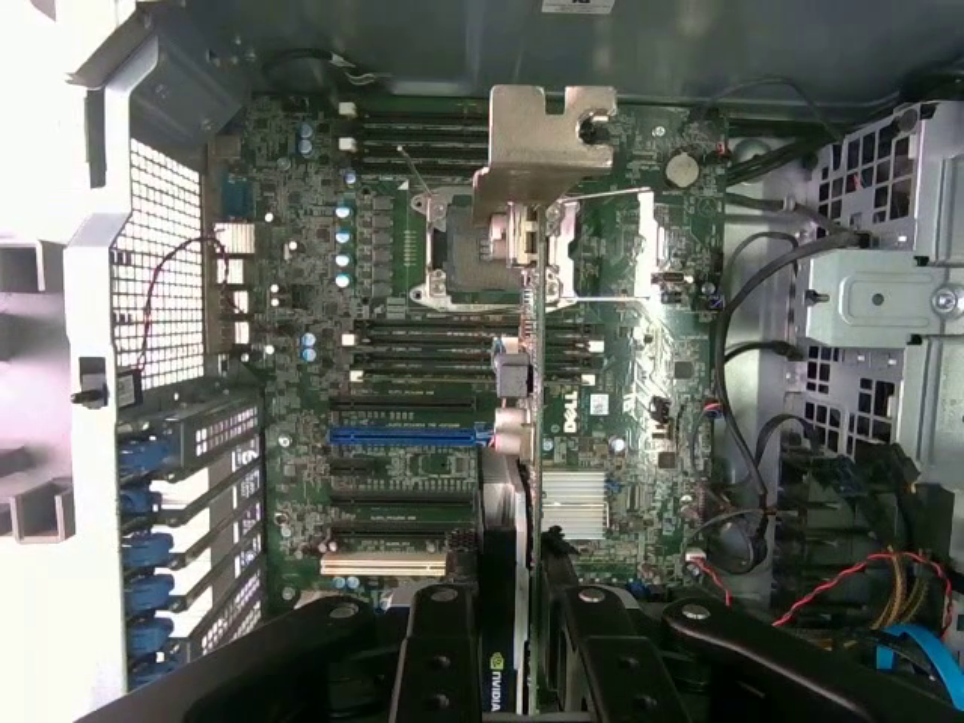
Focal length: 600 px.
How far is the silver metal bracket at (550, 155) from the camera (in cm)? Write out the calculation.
Actual size ≈ 2.3 cm
Edge pixels: (490, 155), (612, 155)
Size in pixels = 612 − 490 = 122 px
Distance = focal length × actual size / size in pixels = 600 × 2.3 / 122 = 11.3 cm
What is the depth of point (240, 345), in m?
0.356
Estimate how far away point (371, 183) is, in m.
0.359
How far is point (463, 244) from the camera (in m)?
0.362
